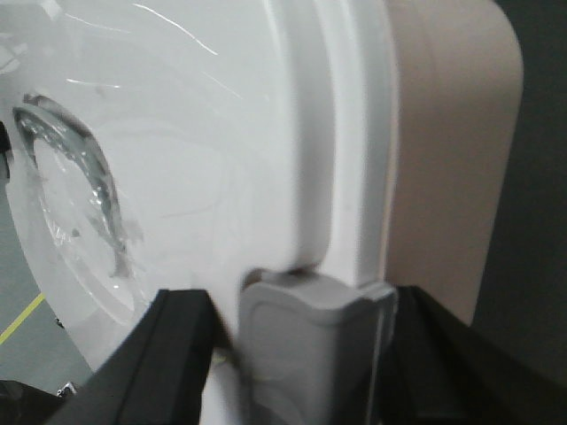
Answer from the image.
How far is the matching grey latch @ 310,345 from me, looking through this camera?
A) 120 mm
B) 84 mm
B
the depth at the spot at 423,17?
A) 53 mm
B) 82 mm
B
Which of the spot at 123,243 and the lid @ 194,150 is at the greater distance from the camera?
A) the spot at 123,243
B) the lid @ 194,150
A
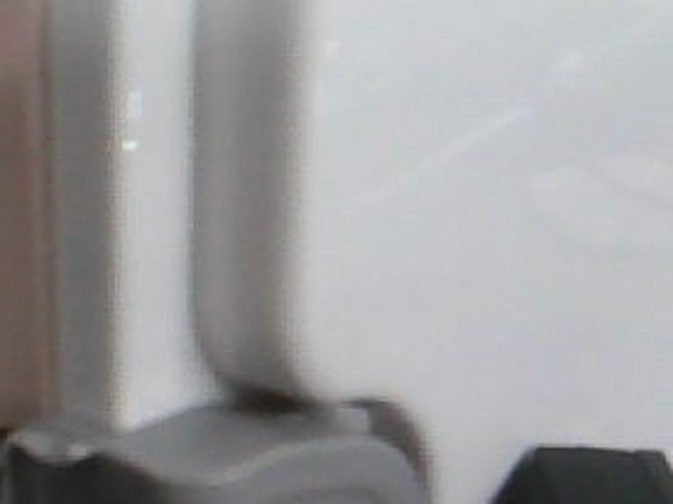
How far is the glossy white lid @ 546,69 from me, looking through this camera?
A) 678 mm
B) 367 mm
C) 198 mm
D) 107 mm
D
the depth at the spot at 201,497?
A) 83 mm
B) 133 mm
A
